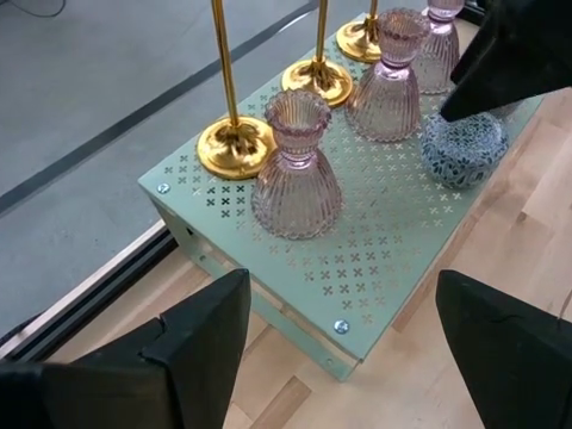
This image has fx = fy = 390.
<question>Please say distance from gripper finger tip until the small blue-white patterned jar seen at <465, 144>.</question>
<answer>8.5 inches</answer>
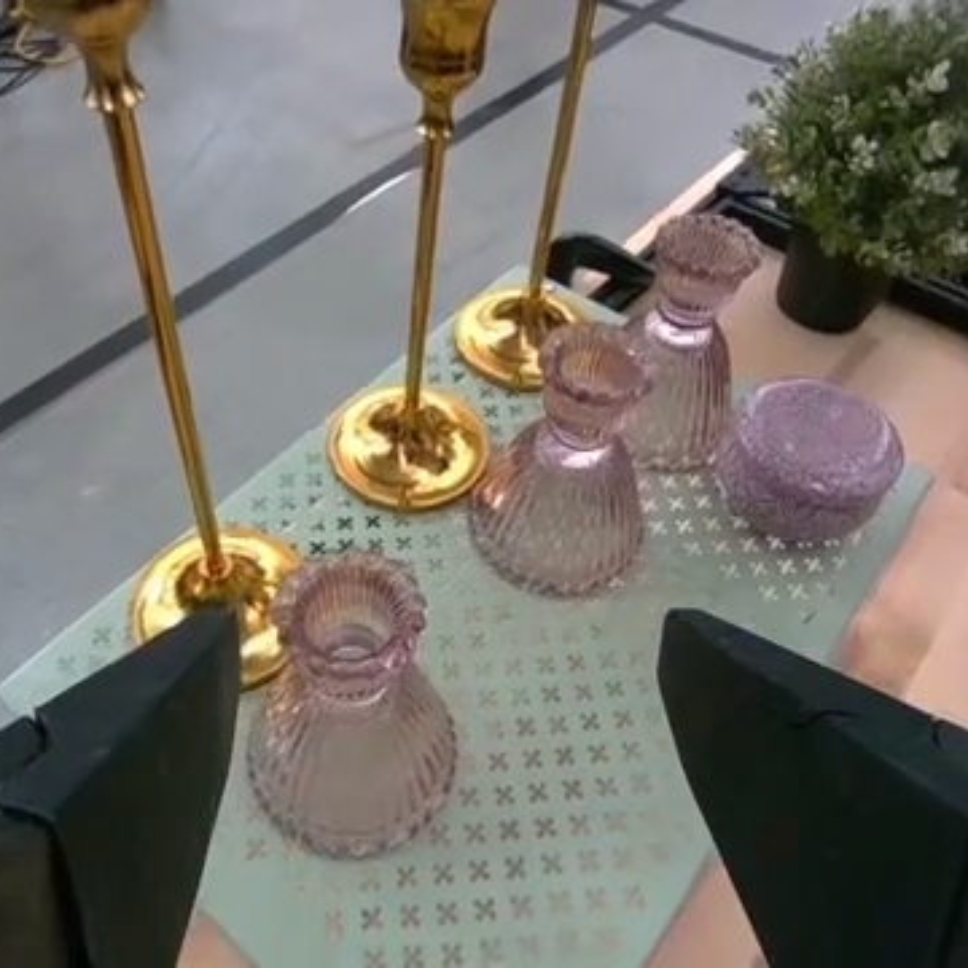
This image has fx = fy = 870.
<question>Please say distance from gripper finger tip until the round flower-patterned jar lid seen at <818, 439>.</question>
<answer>10.5 inches</answer>
